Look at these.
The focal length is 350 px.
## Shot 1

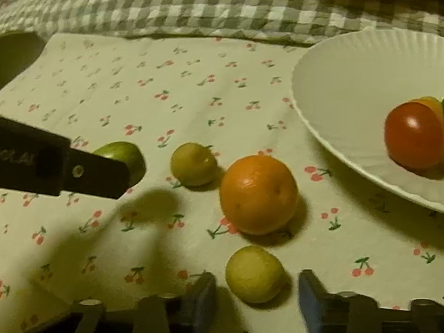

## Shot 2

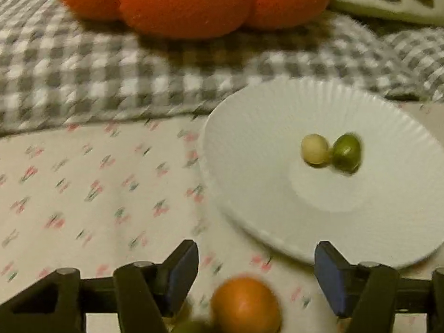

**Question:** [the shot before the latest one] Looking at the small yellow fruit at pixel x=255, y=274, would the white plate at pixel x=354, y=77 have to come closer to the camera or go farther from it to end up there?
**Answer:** closer

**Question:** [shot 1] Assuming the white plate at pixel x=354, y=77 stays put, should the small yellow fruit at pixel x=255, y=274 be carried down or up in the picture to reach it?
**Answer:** up

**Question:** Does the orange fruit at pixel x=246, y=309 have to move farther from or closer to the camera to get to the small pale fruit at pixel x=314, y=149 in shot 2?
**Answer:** farther

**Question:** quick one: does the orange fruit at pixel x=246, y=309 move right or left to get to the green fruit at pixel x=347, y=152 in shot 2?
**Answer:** right

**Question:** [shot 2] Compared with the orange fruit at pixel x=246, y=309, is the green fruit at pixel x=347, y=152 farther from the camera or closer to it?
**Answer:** farther

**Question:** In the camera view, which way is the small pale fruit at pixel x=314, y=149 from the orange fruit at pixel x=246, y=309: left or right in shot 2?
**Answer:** right

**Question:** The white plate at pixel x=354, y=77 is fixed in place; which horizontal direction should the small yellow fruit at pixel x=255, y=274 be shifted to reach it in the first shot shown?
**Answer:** right

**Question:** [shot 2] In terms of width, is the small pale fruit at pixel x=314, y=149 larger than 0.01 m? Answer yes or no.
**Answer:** Yes

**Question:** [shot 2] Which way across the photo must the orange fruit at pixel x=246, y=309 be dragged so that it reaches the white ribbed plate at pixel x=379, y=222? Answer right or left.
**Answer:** right

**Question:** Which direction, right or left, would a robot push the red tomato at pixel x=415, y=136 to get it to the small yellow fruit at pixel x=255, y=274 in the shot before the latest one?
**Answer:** left

